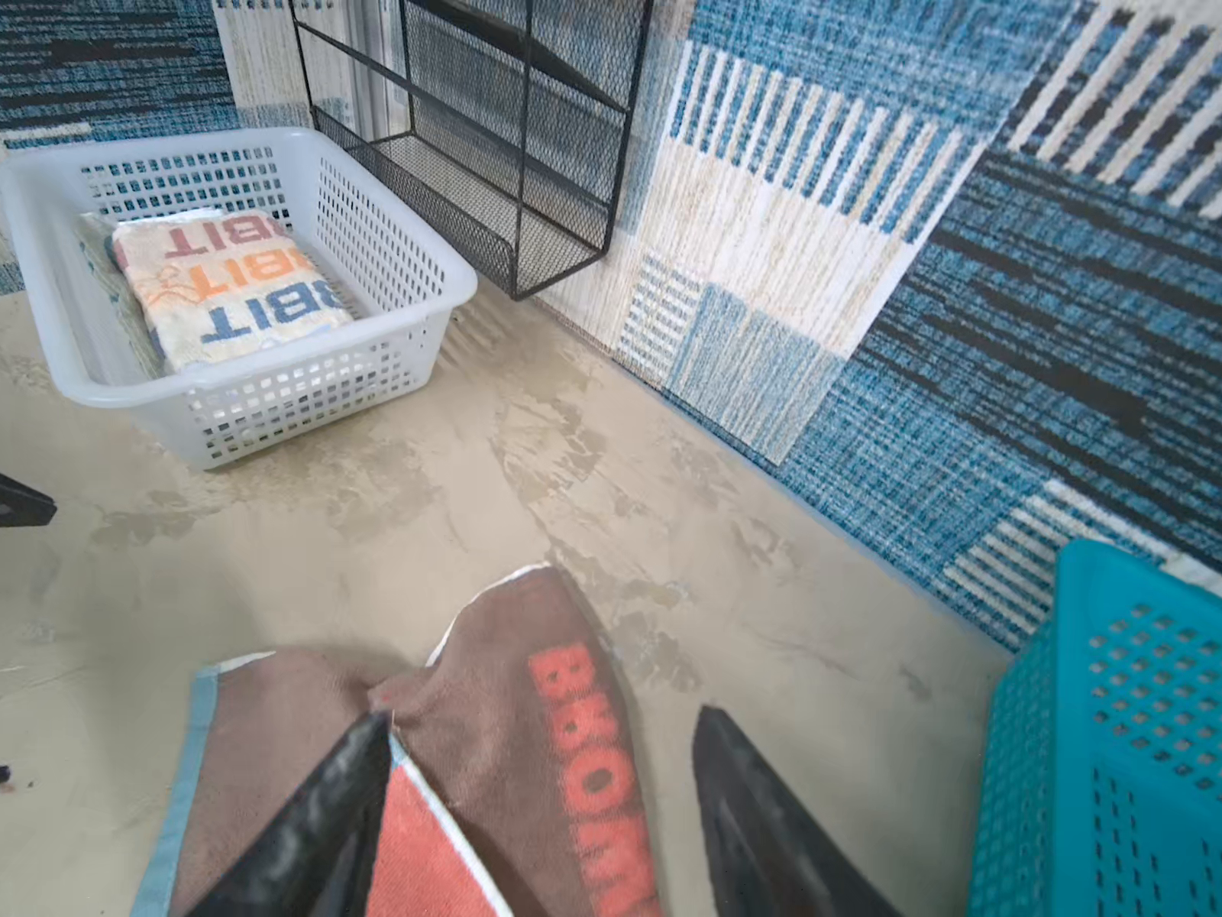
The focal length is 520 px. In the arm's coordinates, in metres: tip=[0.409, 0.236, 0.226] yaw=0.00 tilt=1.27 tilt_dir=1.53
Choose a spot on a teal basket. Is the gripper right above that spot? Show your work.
Teal basket: pixel (1133, 759)
Where the gripper would land: (474, 911)
Error right in the picture ≈ 0.395 m
Error up in the picture ≈ 0.066 m
Picture right, in the arm's axes = (cos(yaw), sin(yaw)) = (cos(0.00), sin(0.00)) = (1.000, 0.000)
Picture up, in the arm's axes = (-sin(yaw), cos(yaw)) = (0.000, 1.000)
Move = error right × picture right + error up × picture up = 0.395 × (1.000, 0.000) + 0.066 × (0.000, 1.000) = (0.395, 0.066) m
Target = tip + move = (0.409, 0.236) + (0.395, 0.066) = (0.804, 0.302) m
Distance to move = √(0.395² + 0.066²) = 0.400 m
Lined up (within 0.02 m)? 0.400 ≥ 0.02, so no
